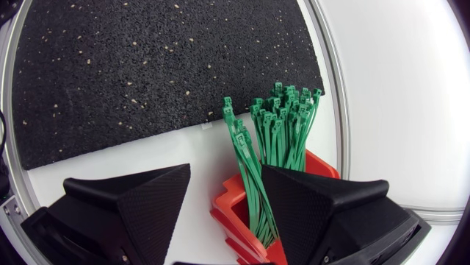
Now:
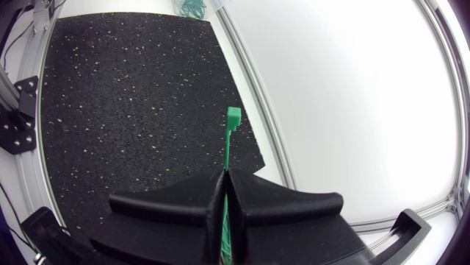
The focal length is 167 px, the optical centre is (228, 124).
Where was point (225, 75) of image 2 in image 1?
out of view
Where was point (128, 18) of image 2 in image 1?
out of view
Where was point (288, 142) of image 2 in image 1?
[348, 77]
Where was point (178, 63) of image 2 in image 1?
out of view
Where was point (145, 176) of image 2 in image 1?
[150, 40]
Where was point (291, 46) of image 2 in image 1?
out of view
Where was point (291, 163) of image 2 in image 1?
[349, 106]
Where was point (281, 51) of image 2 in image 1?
out of view
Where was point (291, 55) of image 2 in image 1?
out of view
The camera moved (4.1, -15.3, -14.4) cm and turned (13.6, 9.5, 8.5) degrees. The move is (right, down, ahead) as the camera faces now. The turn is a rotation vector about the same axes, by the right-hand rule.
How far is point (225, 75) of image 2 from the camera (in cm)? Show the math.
In image 1: out of view, so can't triangulate
Depth ≈ 55.3 cm
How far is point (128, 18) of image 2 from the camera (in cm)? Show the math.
In image 1: out of view, so can't triangulate
Depth ≈ 36.5 cm
